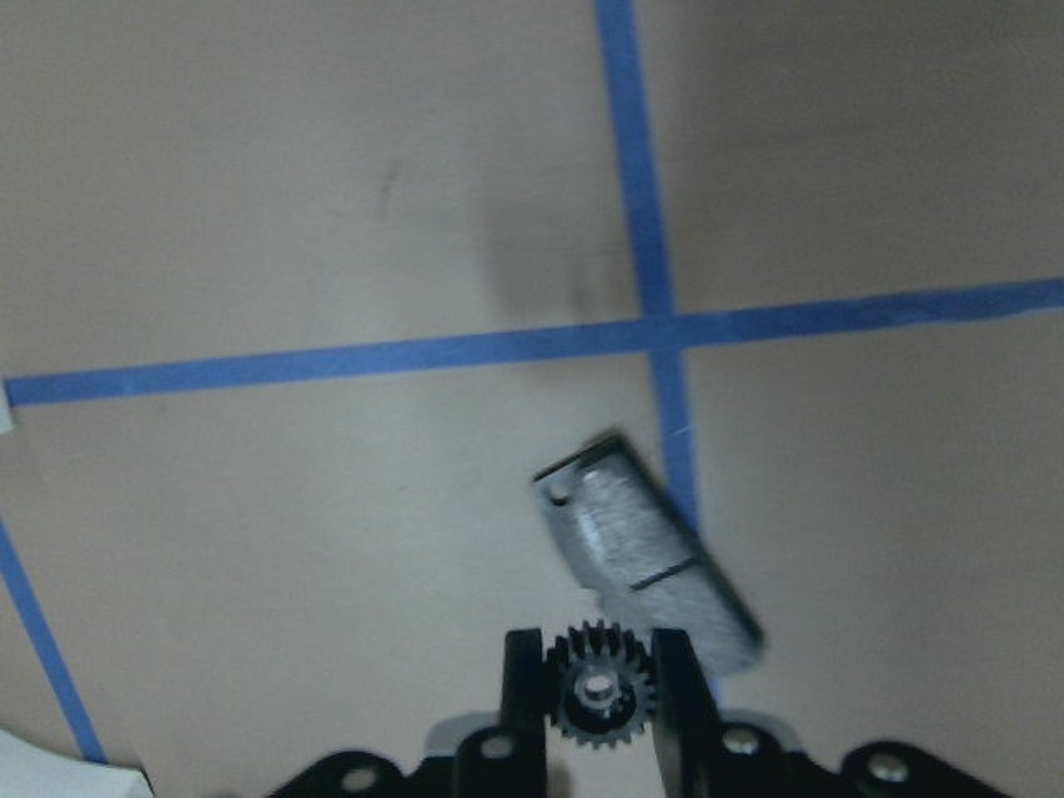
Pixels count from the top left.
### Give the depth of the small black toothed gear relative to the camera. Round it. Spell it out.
Six inches

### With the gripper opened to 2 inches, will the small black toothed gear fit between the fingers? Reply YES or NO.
YES

